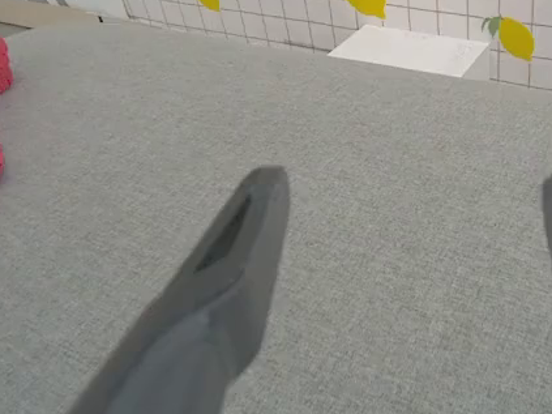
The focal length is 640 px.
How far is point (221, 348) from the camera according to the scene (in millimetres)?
86

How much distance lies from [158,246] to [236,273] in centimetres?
23.0

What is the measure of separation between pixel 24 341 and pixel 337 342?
128 millimetres

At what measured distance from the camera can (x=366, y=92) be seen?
0.413m

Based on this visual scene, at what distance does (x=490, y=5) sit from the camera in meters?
0.851

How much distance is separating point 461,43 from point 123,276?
2.411 ft

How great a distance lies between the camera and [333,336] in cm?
25.3

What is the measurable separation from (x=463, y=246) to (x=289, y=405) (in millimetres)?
100

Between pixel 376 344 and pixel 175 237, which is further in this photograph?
pixel 175 237

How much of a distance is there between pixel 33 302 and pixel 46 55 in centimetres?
29.8

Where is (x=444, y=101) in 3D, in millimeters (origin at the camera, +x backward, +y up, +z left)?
(-382, 64, -103)

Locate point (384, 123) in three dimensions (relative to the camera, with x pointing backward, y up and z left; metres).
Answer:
(-0.369, 0.048, -0.063)

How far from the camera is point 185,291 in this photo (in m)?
0.087

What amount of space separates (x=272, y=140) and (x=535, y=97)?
0.536 ft

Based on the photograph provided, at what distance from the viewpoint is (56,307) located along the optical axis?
11.74 inches

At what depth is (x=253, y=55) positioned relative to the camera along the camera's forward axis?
49.5cm

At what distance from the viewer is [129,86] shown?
464 mm

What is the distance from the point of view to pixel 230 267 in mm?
90

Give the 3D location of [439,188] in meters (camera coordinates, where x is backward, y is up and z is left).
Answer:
(-0.311, 0.008, -0.080)
